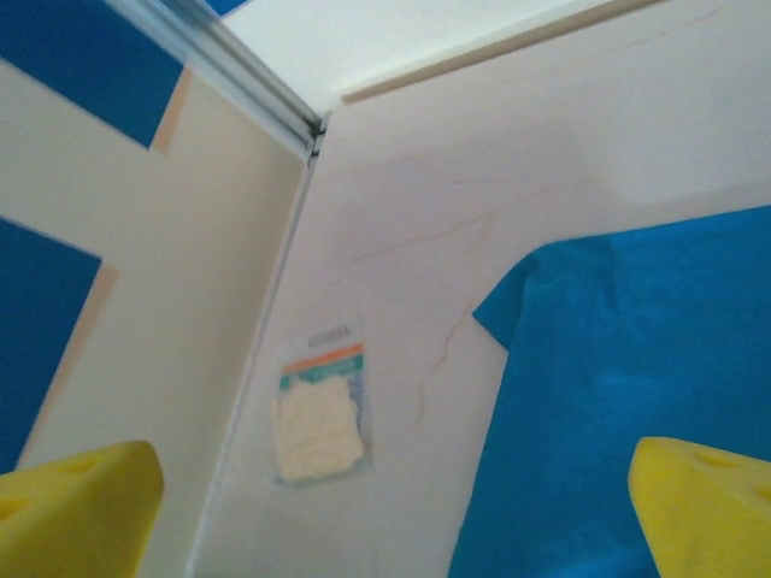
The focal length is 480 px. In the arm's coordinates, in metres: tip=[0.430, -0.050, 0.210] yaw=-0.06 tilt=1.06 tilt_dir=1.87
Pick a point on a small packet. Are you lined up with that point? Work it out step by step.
Small packet: at (319, 411)
Going straight down, the gripper lands at: (598, 514)
Error right in the image ≈ -0.182 m
Error up in the image ≈ 0.078 m
Image right, in the arm's axes = (cos(yaw), sin(yaw)) = (cos(-0.06), sin(-0.06)) = (0.998, -0.060)
Image up, in the arm's axes = (-sin(yaw), cos(yaw)) = (0.060, 0.998)
Move = error right * image right + error up * image up = -0.182 * (0.998, -0.060) + 0.078 * (0.060, 0.998) = (-0.177, 0.089) m
New position = tip + move = (0.430, -0.050) + (-0.177, 0.089) = (0.253, 0.039) m
Length of the move = sqrt((-0.177)^2 + 0.089^2) = 0.198 m
Lined up (within 0.02 m)? 0.198 >= 0.02, so no
